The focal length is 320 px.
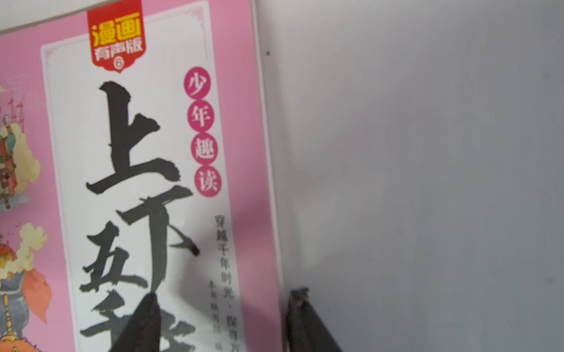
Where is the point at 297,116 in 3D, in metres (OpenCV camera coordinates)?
(0.004, -0.016, 0.092)

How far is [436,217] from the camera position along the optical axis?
0.301 ft

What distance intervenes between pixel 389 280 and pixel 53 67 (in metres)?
0.13

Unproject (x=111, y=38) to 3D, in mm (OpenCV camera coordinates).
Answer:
(-57, -43, 94)

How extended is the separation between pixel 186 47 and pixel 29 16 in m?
0.07

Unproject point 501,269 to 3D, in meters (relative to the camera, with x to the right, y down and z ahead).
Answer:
(0.051, 0.020, 0.092)

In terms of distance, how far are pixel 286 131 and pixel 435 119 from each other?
3.7 centimetres

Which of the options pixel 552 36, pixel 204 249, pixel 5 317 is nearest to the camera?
pixel 552 36

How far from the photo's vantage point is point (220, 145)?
93 mm

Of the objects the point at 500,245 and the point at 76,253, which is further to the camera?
the point at 76,253

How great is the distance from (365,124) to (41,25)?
4.56 inches

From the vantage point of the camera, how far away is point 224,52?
0.09 m

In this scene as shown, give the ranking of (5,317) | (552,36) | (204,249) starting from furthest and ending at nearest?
(5,317) → (204,249) → (552,36)

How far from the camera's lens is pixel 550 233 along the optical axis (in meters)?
0.09

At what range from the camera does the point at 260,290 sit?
0.10 meters

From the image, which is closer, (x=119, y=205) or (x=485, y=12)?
(x=485, y=12)

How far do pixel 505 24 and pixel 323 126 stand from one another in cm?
4.6

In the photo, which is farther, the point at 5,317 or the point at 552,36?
the point at 5,317

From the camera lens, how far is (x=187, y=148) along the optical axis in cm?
9.6

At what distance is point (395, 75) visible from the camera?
8.7cm

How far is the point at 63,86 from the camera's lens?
0.10 metres

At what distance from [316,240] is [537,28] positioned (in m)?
0.07

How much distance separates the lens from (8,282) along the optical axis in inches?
4.75
